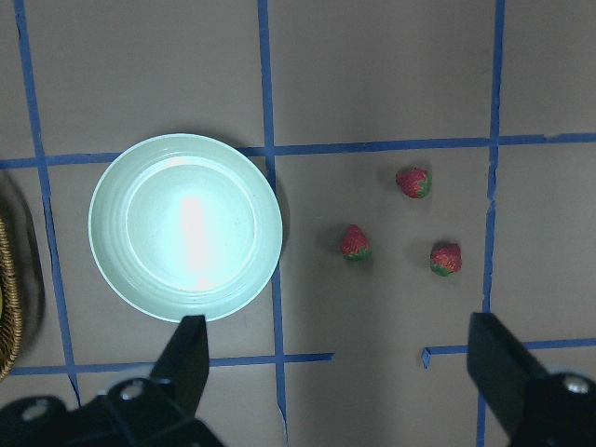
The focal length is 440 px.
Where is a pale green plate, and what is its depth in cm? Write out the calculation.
Position in the image: (184, 218)
Edge pixels: (88, 227), (281, 227)
Size in pixels = 281 - 88 = 193 px
Physical size: about 19.4 cm
Depth = focal length * physical size / size in pixels = 440 * 19.4 / 193 = 44.2 cm
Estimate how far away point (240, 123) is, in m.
0.447
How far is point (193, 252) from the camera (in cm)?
46.7
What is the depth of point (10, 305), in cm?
45.1
